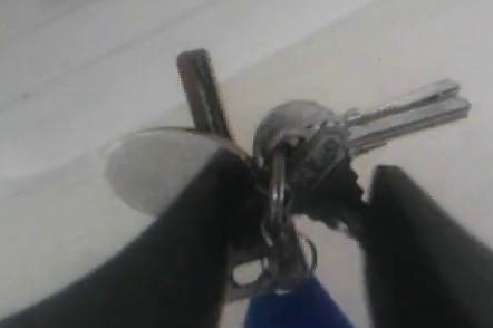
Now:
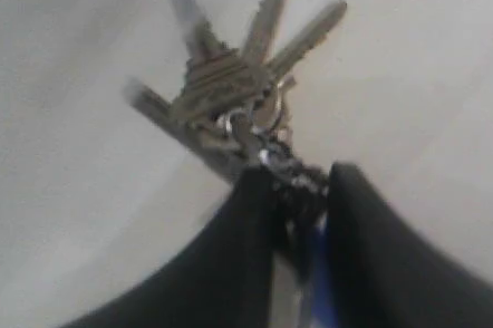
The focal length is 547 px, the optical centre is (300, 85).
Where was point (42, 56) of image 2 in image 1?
out of view
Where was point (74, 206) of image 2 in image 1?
[39, 110]
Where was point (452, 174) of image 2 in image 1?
[462, 207]
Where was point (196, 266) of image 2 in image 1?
on the gripper
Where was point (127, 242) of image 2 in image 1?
[87, 168]
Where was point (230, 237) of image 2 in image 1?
on the gripper
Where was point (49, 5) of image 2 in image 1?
out of view
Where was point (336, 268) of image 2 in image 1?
on the gripper
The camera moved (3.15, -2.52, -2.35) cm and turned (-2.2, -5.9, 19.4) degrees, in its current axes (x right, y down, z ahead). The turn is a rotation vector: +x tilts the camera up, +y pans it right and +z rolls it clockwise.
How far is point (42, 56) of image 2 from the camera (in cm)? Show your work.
Same point in image 1: out of view, so can't triangulate
Estimated depth ≈ 27.0 cm
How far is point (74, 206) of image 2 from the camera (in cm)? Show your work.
Same point in image 1: (39, 110)
Lens distortion: small
Without the rotation = (39, 110) rotated by (2.2, 5.9, -19.4) degrees = (123, 161)
Parallax in x = 123 - 74 = 49 px
Pixels from centre = 123 - 300 = -177 px
Depth = (focal length × move right - pixels from centre × move ahead) / parallax = (547 × 3.15 - (-177) × (-2.35)) / 49 = (1723.05 - 415.95) / 49 = 1307.1 / 49 = 26.7 cm
